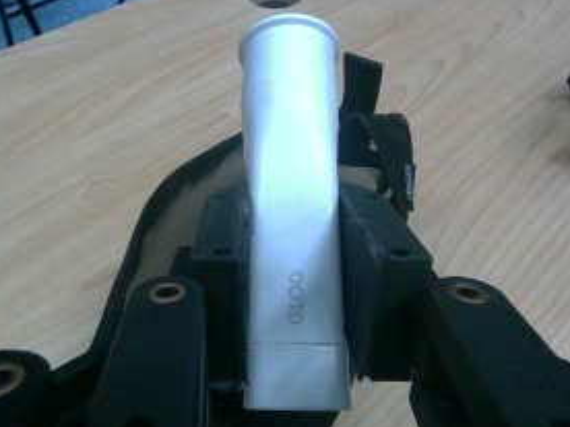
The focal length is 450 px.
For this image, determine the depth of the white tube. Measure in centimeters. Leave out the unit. 10.2
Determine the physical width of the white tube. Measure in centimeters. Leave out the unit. 1.9
